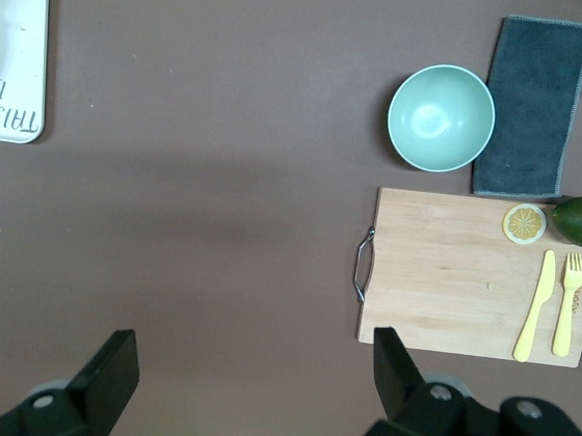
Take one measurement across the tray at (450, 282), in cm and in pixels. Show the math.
True span ≈ 23.6 cm
Edge pixels: (474, 355), (493, 200)
Apparent span = √((493 − 474)² + (355 − 200)²) = 156 px
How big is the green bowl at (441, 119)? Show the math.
True span ≈ 13.5 cm
Edge pixels: (441, 65), (441, 171)
Apparent span = 171 − 65 = 106 px
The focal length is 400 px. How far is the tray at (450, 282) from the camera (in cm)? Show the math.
Depth = focal length × true span / apparent span = 400 × 23.6 / 156 = 60.5 cm
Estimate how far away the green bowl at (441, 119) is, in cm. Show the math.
Depth = focal length × true span / apparent span = 400 × 13.5 / 106 = 50.9 cm
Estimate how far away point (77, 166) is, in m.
0.586
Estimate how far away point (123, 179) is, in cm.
58.7
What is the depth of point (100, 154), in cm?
58.2
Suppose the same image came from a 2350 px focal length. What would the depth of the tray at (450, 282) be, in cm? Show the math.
Depth = focal length × true span / apparent span = 2350 × 23.6 / 156 = 355.5 cm
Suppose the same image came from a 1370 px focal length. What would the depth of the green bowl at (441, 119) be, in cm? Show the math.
Depth = focal length × true span / apparent span = 1370 × 13.5 / 106 = 174.5 cm
